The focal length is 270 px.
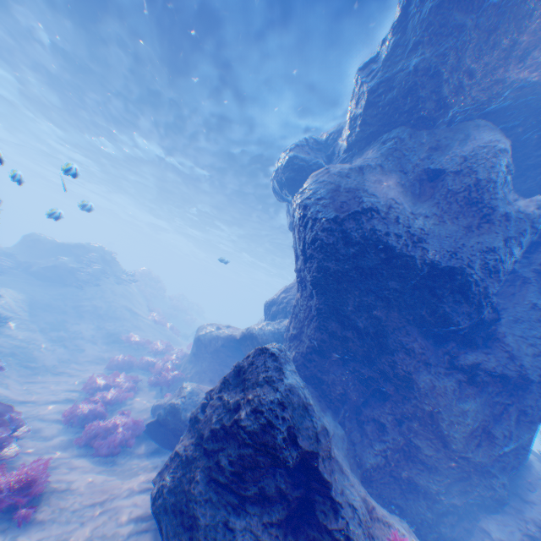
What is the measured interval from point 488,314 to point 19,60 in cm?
2588

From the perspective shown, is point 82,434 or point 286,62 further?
point 286,62

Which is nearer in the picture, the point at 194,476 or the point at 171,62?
the point at 194,476

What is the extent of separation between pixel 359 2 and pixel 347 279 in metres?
7.54

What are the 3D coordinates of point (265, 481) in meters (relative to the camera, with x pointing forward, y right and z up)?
(4.30, -0.07, -3.35)

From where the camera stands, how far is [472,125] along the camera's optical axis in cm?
672

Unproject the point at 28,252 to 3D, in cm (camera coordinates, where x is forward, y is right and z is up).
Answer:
(2070, -1854, 139)

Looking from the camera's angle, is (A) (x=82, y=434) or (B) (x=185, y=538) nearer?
(B) (x=185, y=538)

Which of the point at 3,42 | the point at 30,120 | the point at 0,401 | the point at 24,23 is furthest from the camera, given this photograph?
the point at 30,120

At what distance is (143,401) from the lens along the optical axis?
11016 millimetres

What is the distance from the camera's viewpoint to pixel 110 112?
17.7 m

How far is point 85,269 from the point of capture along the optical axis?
66.5ft

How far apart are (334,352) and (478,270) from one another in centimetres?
383

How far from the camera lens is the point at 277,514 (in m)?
4.28

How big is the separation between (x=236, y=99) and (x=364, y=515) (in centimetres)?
1461

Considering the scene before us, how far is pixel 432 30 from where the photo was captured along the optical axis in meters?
5.90

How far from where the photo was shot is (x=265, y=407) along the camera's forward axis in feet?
14.3

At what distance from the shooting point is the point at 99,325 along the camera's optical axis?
1739 centimetres

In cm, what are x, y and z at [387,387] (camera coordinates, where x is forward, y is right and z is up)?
(684, 296, -296)

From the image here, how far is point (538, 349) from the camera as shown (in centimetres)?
606

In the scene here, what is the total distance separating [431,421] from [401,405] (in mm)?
687

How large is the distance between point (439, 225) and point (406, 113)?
10.1 ft

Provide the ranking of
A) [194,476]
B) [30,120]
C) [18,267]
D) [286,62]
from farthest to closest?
1. [30,120]
2. [18,267]
3. [286,62]
4. [194,476]
